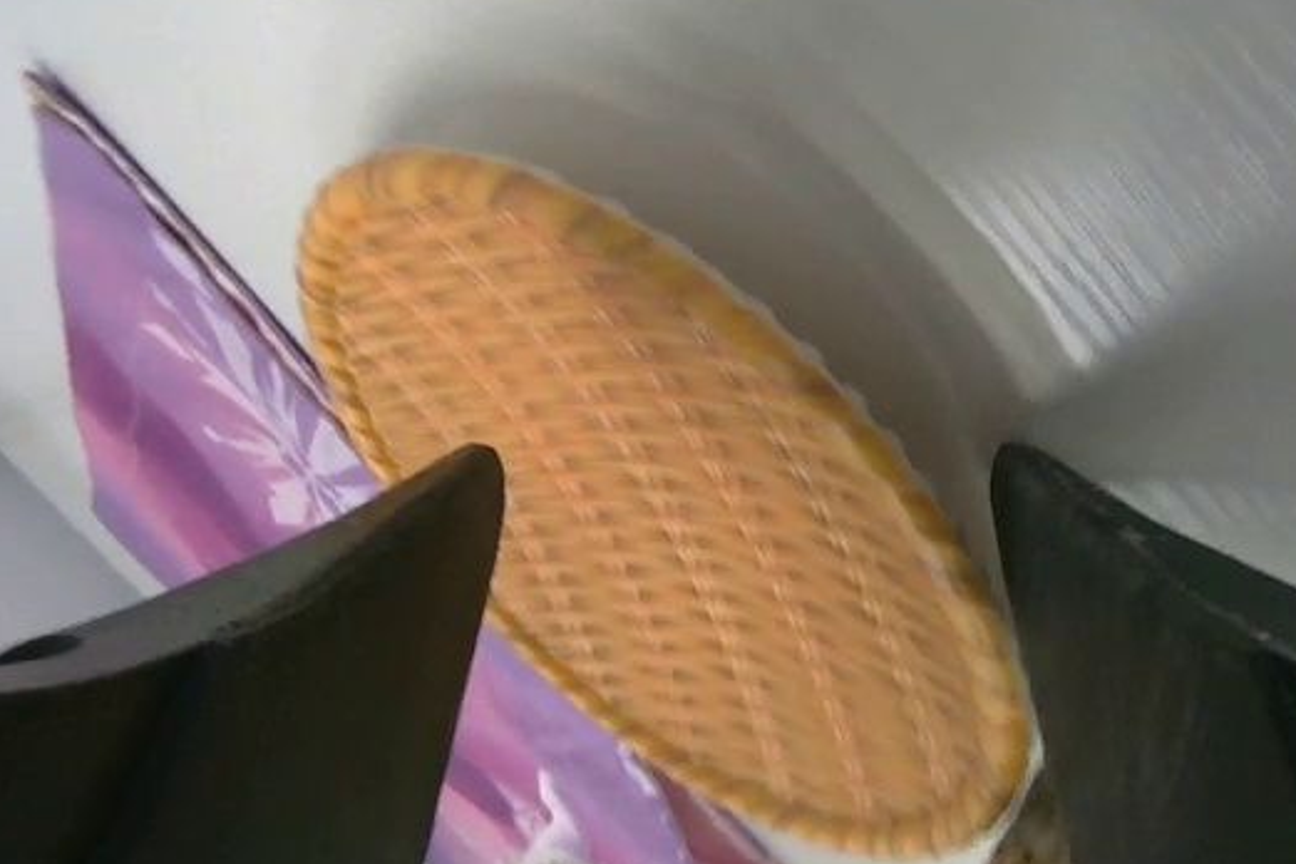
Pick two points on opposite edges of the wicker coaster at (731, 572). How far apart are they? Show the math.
Physical size ~ 15.8 cm
Opposite edges: (349, 169), (976, 834)
Apparent size = sqrt((976 - 349)**2 + (834 - 169)**2) = 914 px
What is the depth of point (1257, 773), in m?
0.074
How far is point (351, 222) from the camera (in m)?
0.179
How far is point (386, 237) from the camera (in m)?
0.180
